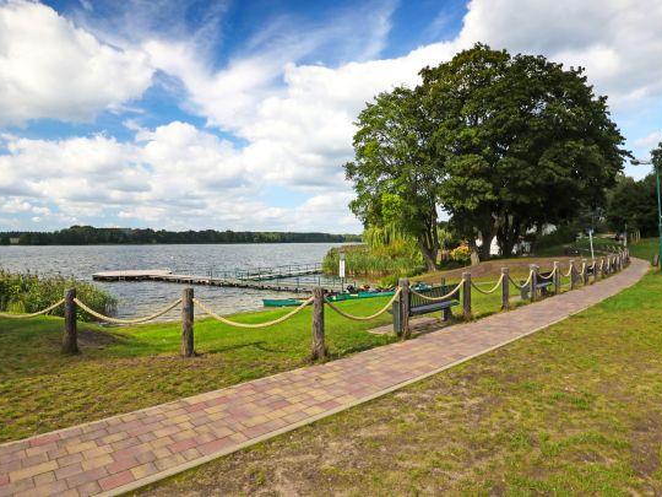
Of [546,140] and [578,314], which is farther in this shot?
[546,140]

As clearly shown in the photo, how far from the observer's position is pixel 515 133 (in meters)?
29.4

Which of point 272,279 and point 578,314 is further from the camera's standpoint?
point 272,279

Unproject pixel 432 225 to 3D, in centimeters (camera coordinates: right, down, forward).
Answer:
(875, -201, 3601)

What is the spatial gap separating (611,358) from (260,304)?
2280cm

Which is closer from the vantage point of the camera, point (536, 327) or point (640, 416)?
point (640, 416)

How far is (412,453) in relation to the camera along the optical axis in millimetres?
4093

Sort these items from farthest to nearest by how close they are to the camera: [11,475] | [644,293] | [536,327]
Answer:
[644,293] → [536,327] → [11,475]

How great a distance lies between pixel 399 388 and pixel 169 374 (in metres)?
3.62

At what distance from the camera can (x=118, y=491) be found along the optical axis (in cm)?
349

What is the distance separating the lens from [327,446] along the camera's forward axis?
14.0ft

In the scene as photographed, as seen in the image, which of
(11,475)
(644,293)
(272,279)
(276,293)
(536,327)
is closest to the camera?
(11,475)

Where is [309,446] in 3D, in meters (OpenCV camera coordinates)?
(-0.22, 2.05, 4.29)

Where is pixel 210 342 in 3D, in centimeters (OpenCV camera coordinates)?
(-276, 215, 937)

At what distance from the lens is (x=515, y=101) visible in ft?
91.8

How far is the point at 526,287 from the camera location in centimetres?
1402

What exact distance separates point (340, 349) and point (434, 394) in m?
2.67

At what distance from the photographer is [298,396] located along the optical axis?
561cm

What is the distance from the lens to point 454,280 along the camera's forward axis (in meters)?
25.3

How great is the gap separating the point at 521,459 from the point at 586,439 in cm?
93

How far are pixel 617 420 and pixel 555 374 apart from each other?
64.7 inches

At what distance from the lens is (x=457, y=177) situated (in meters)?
28.2

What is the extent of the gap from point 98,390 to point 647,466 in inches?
260
